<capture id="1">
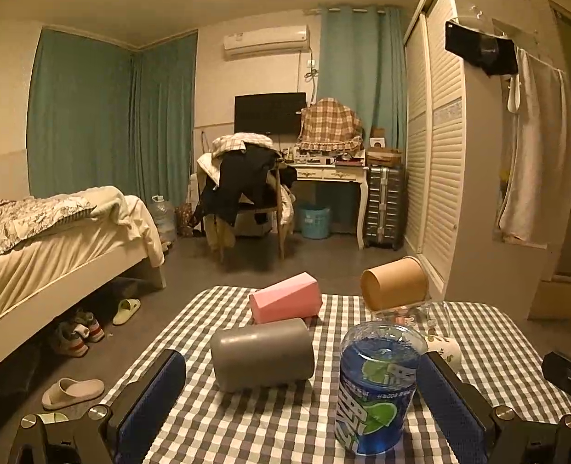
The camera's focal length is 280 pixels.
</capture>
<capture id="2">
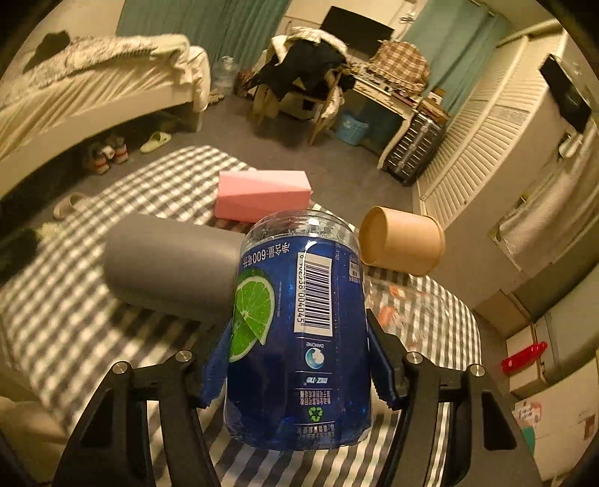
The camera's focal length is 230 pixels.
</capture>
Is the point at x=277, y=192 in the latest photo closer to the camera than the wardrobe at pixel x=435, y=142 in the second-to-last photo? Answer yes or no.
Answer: Yes
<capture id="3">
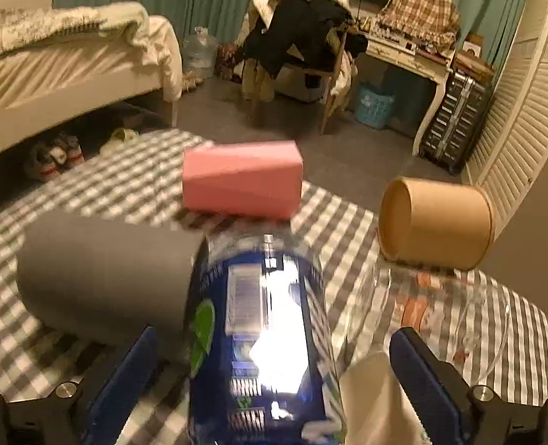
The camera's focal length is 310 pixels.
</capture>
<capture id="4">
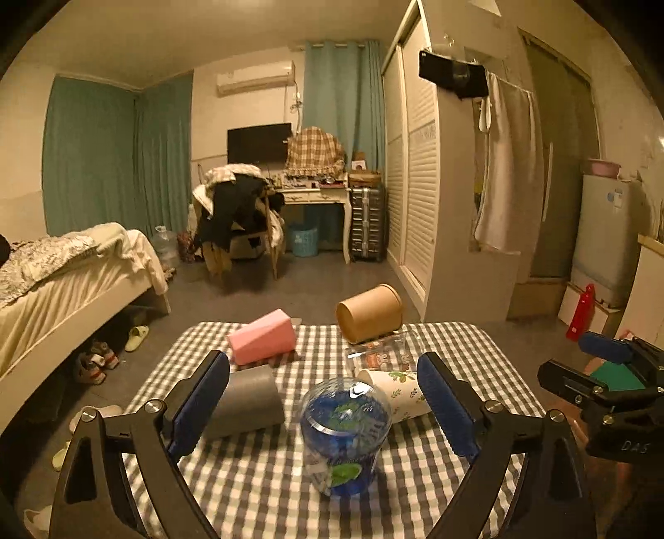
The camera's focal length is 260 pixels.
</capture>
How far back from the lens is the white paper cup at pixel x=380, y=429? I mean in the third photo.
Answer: 9 centimeters
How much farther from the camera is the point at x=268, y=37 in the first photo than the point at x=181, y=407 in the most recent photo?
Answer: 235 centimeters
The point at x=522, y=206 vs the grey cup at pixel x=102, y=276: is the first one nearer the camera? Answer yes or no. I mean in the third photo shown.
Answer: No
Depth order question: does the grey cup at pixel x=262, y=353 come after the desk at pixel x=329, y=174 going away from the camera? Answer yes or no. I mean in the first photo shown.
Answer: No
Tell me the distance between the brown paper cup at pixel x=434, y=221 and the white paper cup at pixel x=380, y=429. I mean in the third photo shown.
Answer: 18 centimeters
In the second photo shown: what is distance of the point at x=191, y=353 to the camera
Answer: 7 centimeters
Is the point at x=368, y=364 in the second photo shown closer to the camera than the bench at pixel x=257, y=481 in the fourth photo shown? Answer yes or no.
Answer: Yes
